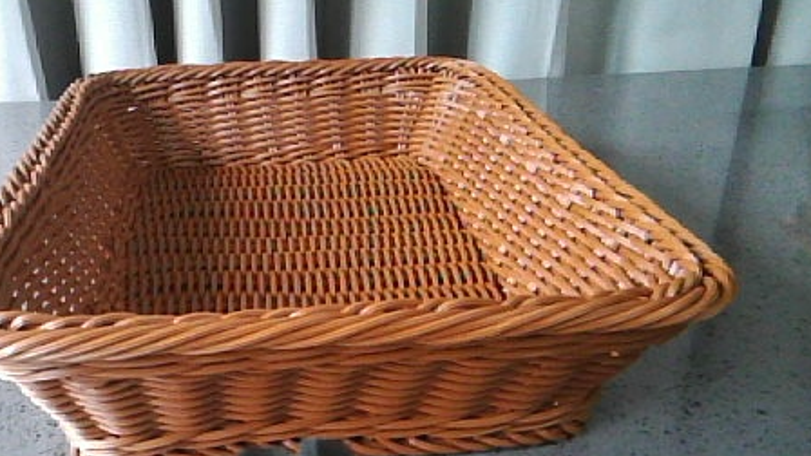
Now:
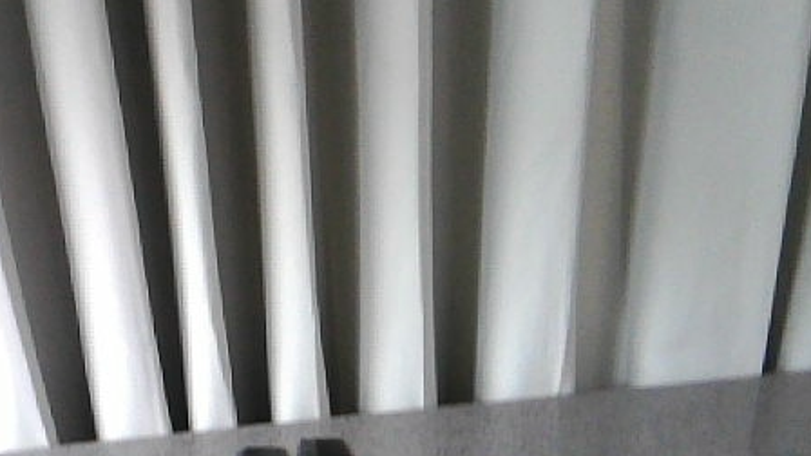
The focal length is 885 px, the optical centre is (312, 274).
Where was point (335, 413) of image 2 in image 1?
hidden
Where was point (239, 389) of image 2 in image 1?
[229, 49]
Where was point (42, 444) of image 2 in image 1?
[32, 97]
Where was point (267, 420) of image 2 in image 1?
hidden
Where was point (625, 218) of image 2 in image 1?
out of view
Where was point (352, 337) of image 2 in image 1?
[344, 4]
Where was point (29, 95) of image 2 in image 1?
out of view
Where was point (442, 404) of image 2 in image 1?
hidden
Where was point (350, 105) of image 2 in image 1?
out of view
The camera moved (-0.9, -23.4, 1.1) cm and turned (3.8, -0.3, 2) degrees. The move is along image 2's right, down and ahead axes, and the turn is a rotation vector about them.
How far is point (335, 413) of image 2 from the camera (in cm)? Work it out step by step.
Match in image 1: hidden, so can't triangulate
Estimated depth: about 78.8 cm
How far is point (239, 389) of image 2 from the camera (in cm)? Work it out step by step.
Match in image 1: (229, 49)
Lens distortion: small
With the camera's turn undone = (229, 49) rotated by (-3.8, 0.3, -2) degrees = (228, 114)
Disparity in y = 114 - 389 = -275 px
Pixels from centre = 114 - 274 = -160 px
Depth = (focal length * move down - pixels from centre * move ahead) / disparity = (885 * (-23.4) - (-160) * 1.1) / (-275) = (-20709 - (-176)) / (-275) = -20533 / (-275) = 74.7 cm
